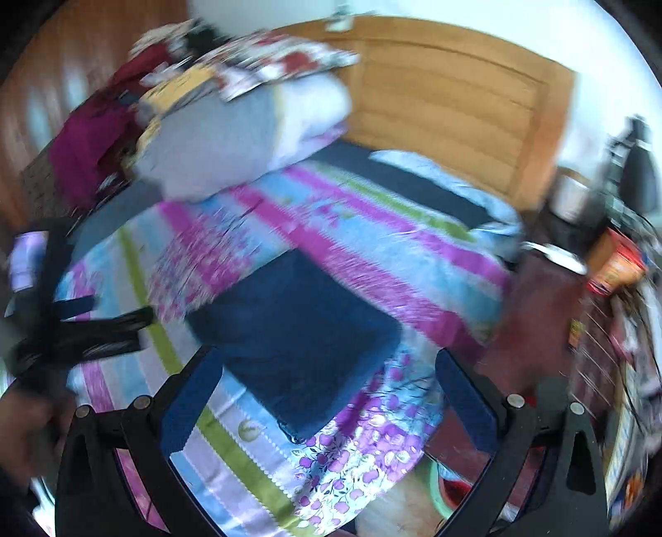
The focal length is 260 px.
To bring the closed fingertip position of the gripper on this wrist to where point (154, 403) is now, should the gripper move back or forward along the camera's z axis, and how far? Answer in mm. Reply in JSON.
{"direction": "back", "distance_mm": 63}

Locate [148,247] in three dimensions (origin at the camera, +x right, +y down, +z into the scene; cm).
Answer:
(-53.4, -8.3, 62.2)

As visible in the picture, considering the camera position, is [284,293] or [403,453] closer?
[403,453]

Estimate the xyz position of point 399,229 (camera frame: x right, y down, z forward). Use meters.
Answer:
(0.179, -0.114, 0.612)

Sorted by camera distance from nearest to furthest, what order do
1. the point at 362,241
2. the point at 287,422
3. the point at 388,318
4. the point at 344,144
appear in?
the point at 287,422 < the point at 388,318 < the point at 362,241 < the point at 344,144

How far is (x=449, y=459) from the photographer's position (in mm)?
230

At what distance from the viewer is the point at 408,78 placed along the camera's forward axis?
0.599 meters

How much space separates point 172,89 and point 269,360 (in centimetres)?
82.7

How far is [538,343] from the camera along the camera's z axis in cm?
31.7

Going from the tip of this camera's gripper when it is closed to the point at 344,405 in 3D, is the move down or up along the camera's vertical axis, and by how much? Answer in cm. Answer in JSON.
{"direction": "down", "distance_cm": 14.4}

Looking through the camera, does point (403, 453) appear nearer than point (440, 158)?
Yes

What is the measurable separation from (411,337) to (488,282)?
0.220m

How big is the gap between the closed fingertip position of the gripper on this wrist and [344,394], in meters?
0.240

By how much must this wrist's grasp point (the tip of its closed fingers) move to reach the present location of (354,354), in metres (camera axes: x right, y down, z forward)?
(0.039, 0.082, 0.241)

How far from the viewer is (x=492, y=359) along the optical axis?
313mm

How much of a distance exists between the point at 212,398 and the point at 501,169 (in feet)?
3.002

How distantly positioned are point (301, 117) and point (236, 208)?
34.7 cm

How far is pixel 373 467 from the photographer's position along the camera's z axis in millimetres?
315

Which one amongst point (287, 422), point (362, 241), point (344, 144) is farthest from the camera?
point (344, 144)

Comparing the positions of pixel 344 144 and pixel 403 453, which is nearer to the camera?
pixel 403 453

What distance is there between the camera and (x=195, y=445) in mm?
328

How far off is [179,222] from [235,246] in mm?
249

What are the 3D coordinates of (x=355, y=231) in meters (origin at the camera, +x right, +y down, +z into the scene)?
(0.067, -0.108, 0.622)

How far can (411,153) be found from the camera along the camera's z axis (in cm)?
77.1

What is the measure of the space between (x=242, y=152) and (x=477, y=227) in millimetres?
670

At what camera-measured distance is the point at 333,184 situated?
74.2 cm

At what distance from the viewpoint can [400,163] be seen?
78.6cm
